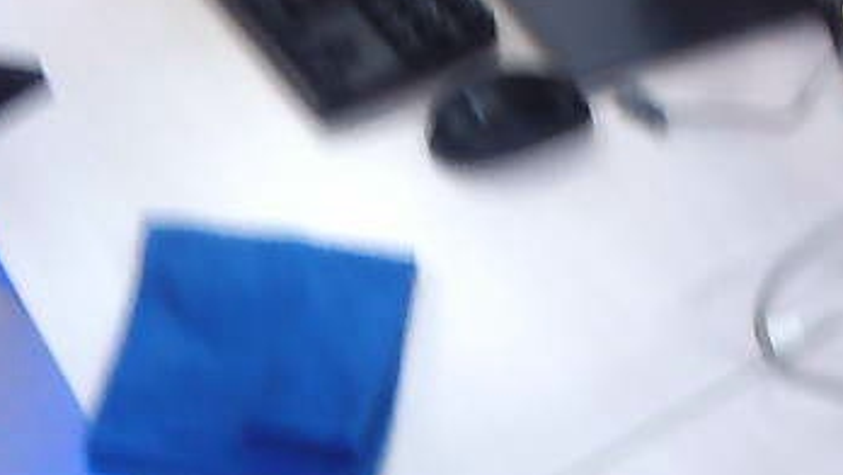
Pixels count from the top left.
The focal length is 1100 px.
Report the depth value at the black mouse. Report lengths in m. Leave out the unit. 0.680
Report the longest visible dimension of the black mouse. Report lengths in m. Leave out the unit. 0.106
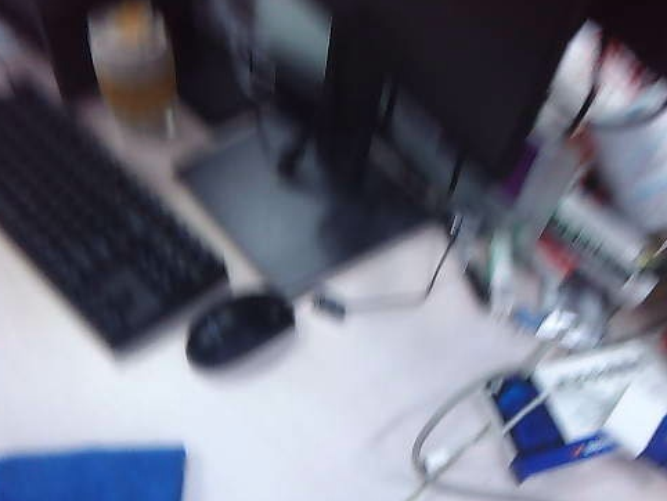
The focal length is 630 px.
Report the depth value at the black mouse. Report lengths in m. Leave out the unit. 0.595
